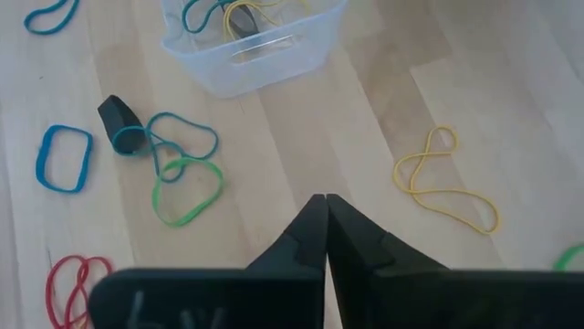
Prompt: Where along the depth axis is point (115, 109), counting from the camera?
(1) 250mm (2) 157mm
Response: 1

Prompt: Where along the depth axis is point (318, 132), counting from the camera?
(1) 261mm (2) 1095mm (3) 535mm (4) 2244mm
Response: 1

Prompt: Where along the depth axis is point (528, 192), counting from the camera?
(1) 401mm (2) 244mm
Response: 2

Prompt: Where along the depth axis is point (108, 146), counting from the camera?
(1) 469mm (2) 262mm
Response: 2

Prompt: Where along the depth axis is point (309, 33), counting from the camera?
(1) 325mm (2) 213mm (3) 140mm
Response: 2

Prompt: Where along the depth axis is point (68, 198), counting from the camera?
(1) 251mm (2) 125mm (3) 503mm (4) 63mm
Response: 1

